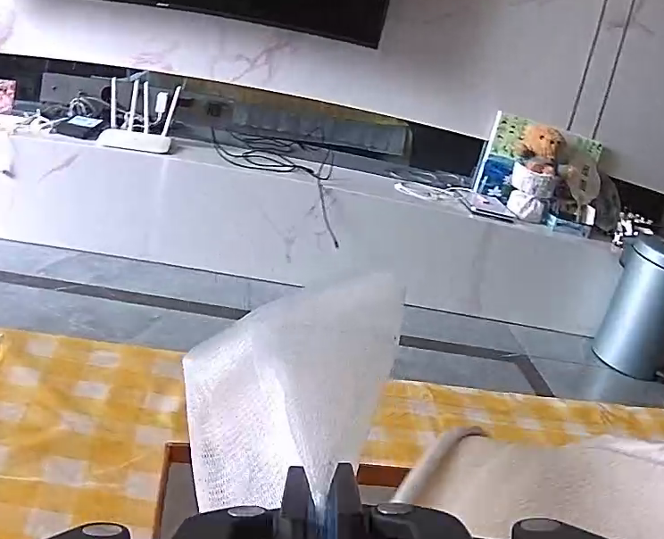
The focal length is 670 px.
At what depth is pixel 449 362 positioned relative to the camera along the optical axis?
1.604 m

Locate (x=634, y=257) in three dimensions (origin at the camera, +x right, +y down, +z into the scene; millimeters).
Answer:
(856, -46, 1765)

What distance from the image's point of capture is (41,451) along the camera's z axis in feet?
1.475

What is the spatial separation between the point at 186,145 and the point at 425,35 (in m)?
0.736

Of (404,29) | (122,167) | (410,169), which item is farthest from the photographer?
(410,169)

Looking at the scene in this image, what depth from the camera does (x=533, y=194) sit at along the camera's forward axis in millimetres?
1881

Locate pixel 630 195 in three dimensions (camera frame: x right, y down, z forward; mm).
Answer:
(994, -259, 2073)

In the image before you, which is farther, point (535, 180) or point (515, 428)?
point (535, 180)

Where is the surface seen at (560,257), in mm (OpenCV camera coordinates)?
(658, -42, 1860)

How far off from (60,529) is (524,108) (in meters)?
1.837

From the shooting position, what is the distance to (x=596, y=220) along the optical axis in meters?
1.982

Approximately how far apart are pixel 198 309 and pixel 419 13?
1.016 meters

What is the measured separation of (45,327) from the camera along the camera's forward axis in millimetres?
1327

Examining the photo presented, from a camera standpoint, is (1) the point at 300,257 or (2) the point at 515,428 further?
(1) the point at 300,257

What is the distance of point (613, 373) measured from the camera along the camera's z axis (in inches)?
69.74

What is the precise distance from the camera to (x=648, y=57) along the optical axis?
1.891m

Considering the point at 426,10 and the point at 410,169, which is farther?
the point at 410,169

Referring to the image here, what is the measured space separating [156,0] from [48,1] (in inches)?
13.58

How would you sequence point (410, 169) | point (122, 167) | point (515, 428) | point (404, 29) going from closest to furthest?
point (515, 428) < point (122, 167) < point (404, 29) < point (410, 169)

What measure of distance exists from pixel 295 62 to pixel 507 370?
39.75 inches

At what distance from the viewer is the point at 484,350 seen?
1.724m

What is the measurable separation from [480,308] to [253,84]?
35.58 inches

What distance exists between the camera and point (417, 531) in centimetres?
9.3
